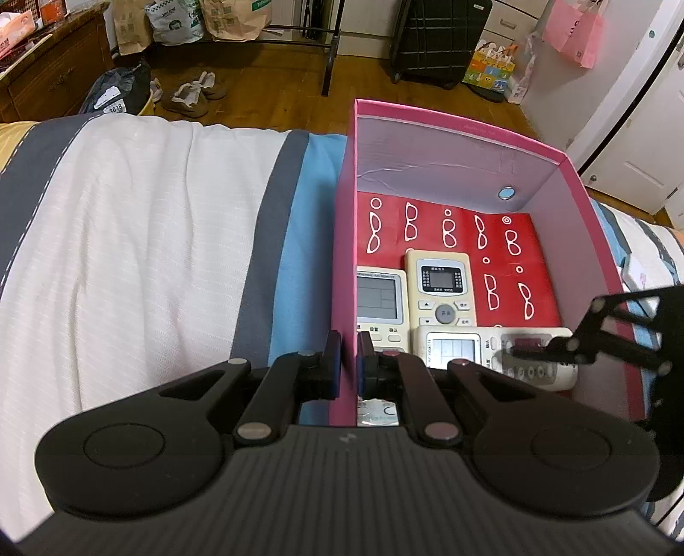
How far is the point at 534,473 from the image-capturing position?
1.69 inches

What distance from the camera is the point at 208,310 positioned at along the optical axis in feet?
0.761

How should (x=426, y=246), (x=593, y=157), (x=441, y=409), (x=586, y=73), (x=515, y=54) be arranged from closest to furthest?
1. (x=441, y=409)
2. (x=426, y=246)
3. (x=586, y=73)
4. (x=593, y=157)
5. (x=515, y=54)

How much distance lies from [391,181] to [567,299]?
0.641ft

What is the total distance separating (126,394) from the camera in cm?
18.8

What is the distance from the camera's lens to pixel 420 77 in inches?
50.24

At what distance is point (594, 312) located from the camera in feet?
0.463

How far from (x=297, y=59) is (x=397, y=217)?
133.4 centimetres

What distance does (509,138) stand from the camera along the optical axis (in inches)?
9.18

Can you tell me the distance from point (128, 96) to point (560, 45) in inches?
63.81

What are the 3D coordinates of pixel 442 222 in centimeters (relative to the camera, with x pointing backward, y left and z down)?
(-28.3, -8.9, -4.0)

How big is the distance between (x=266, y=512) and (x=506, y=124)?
1645 millimetres

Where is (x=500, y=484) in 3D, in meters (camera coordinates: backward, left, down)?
(-0.043, -0.028, 0.039)

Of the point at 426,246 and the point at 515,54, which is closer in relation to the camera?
the point at 426,246

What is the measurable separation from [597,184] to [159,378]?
170.9 cm

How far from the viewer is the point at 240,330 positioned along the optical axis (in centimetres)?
22.9

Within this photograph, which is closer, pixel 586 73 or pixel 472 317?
pixel 472 317

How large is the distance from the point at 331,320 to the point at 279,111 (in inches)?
39.74

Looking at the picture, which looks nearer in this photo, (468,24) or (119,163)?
(119,163)

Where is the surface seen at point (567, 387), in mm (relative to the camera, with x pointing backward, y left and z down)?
(-196, -177, 96)

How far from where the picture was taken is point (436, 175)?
272 millimetres

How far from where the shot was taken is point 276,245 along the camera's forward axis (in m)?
0.269

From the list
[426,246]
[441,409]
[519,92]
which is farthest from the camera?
[519,92]
